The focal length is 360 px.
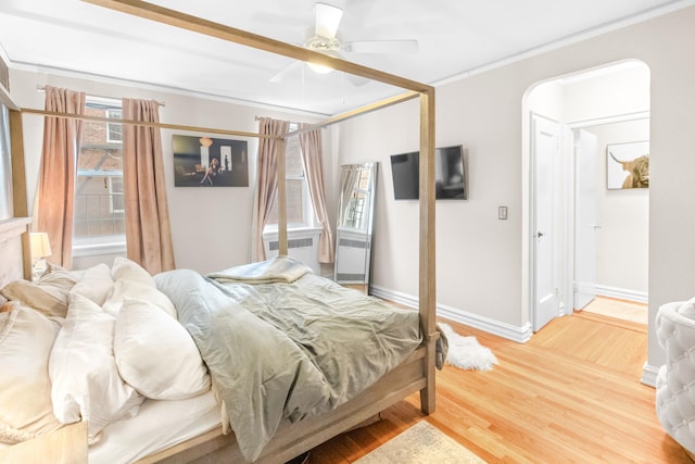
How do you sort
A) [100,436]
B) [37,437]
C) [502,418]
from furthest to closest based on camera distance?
[502,418] > [100,436] > [37,437]

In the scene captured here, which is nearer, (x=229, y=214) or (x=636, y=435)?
(x=636, y=435)

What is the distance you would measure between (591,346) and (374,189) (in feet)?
8.99

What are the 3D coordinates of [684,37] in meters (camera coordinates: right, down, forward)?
(2.08, -1.20, 2.21)

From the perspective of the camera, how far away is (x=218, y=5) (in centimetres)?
223

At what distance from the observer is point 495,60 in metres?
3.18

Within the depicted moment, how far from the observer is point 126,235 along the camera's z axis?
3.46m

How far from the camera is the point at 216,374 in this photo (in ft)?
4.60

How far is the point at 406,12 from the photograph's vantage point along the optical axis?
234 cm

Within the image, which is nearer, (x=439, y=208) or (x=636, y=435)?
(x=636, y=435)

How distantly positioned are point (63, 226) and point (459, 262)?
3722 millimetres

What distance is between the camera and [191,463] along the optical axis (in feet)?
4.42

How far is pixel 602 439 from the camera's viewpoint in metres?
1.95

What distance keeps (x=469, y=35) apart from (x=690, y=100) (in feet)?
4.74

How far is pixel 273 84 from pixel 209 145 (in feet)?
3.26

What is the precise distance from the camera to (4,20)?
235 cm

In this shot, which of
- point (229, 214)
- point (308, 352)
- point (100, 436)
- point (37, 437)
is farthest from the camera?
point (229, 214)

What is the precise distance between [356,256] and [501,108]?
7.97 ft

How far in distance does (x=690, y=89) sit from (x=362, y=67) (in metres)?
2.10

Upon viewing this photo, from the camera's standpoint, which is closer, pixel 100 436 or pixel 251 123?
pixel 100 436

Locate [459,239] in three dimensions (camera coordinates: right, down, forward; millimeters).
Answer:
(1153, 78, 3672)

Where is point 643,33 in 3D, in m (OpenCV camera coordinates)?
(1.96, -1.32, 2.38)

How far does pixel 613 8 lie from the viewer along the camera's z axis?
2307mm
